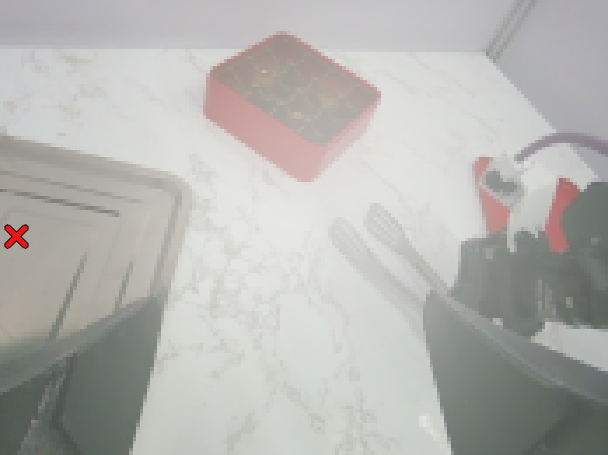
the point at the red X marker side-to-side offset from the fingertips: 26.7 cm to the left
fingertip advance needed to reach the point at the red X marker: 21.4 cm
